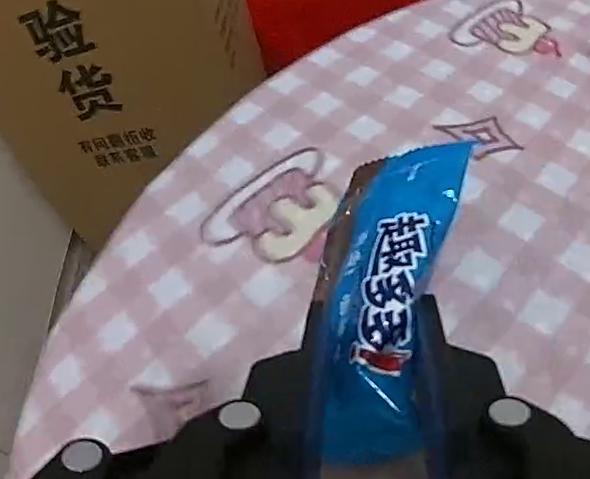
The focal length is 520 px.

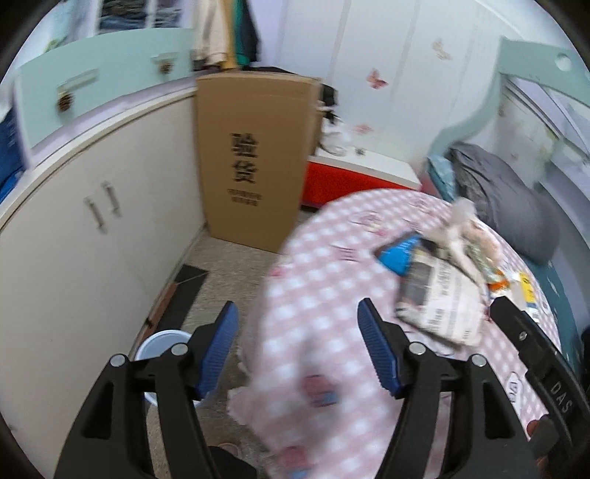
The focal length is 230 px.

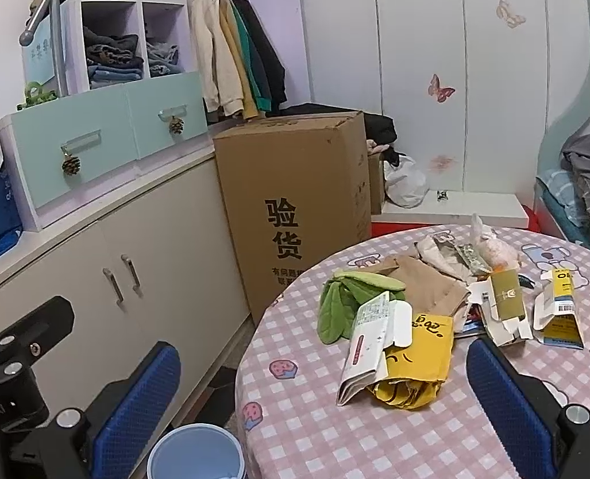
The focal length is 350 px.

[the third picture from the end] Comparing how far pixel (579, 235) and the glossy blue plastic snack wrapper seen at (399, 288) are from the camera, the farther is pixel (579, 235).
